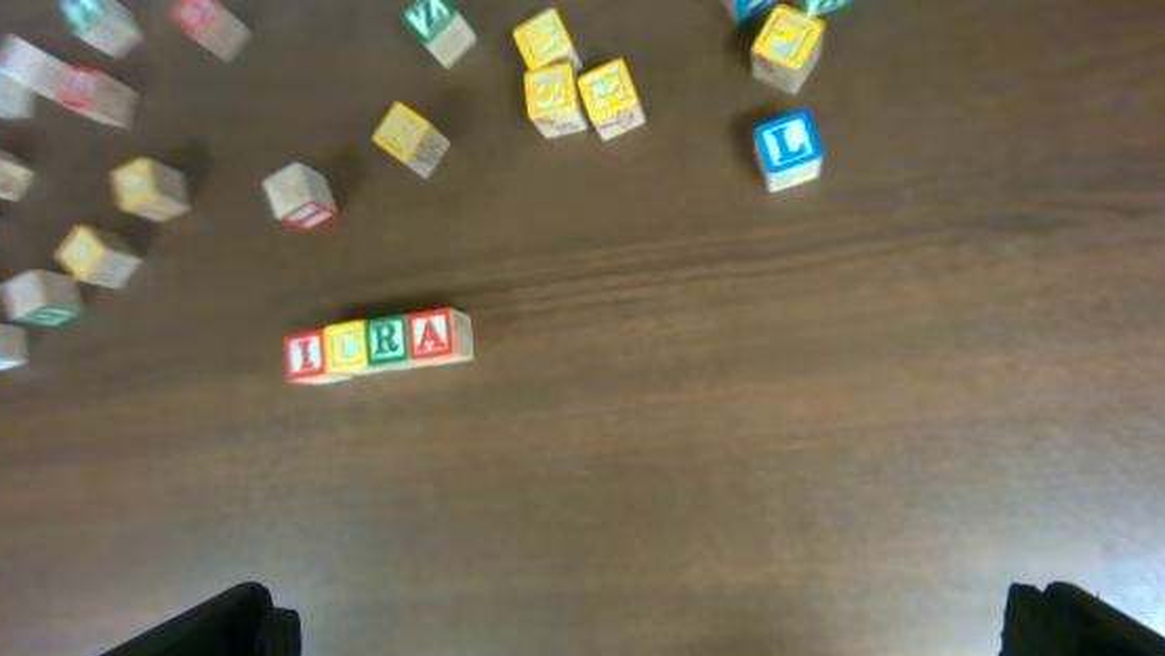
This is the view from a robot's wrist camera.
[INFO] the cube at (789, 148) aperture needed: 1.4 inches
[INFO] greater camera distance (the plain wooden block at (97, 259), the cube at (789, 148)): the plain wooden block
